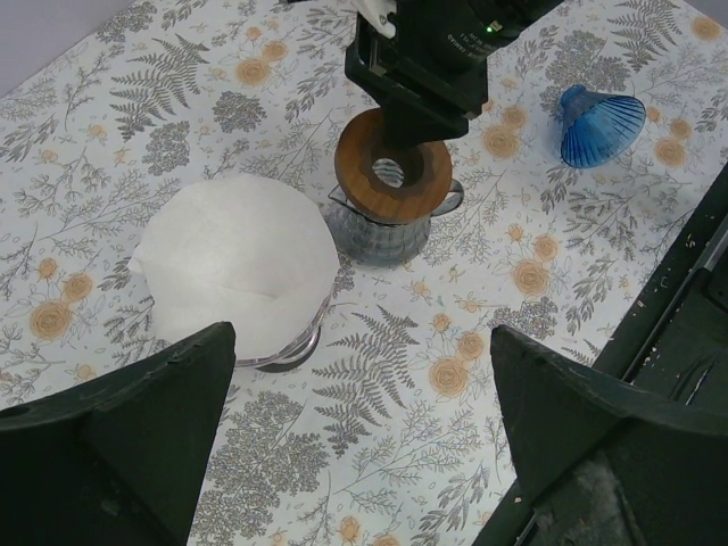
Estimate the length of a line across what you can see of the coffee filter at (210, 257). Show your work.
Actual span ≈ 10.8 cm
Opposite edges: (143, 234), (329, 298)
Apparent span = √((329 − 143)² + (298 − 234)²) = 197 px
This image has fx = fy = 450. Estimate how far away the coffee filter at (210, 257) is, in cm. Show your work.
Depth = focal length × actual span ÷ apparent span = 450 × 10.8 ÷ 197 = 24.7 cm
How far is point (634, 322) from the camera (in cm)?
49.6
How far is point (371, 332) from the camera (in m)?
0.467
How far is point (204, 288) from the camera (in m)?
0.253
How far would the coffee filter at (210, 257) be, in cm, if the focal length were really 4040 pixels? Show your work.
Depth = focal length × actual span ÷ apparent span = 4040 × 10.8 ÷ 197 = 221.5 cm
